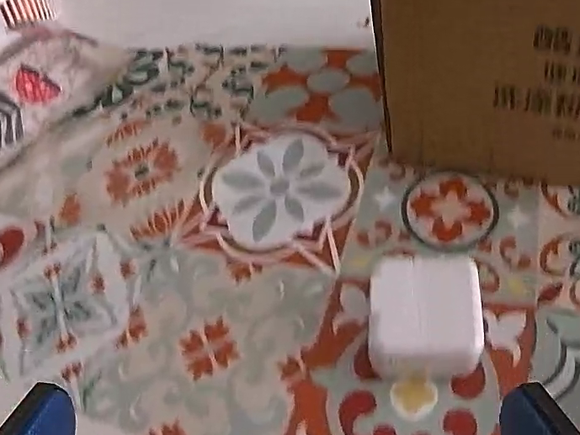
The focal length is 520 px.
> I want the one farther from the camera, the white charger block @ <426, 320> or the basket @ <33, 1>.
the basket
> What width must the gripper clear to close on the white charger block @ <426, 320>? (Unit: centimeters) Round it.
4 centimeters
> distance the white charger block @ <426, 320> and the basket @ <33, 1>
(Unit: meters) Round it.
0.52 meters
